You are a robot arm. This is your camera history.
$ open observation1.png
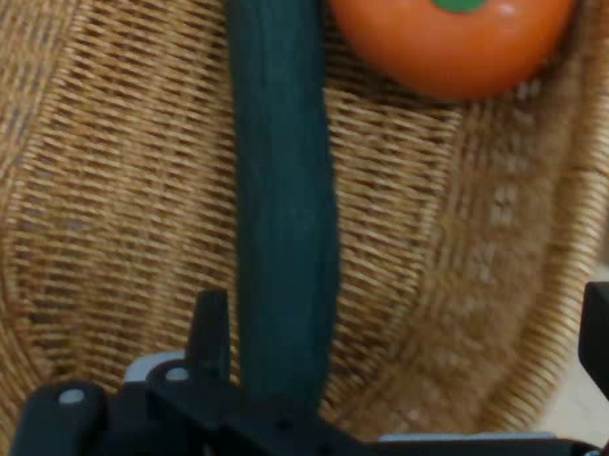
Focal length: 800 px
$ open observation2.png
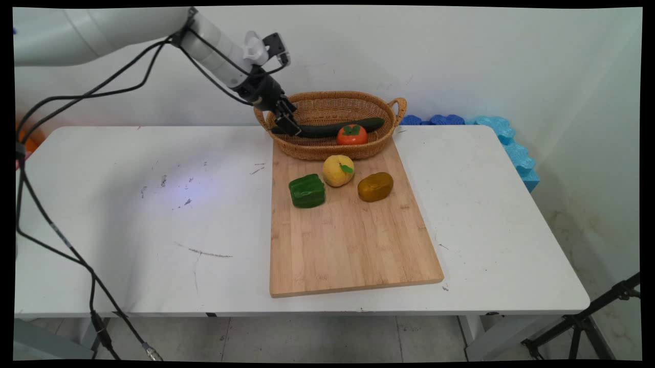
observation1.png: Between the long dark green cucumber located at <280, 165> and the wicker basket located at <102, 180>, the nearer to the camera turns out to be the long dark green cucumber.
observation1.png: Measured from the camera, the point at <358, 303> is 31 cm away.
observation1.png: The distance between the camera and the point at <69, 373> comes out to 31 cm.
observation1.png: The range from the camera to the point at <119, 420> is 13 cm.
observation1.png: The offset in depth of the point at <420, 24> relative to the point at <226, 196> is -5 cm.
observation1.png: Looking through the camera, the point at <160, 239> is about 32 cm away.
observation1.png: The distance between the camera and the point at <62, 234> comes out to 32 cm.
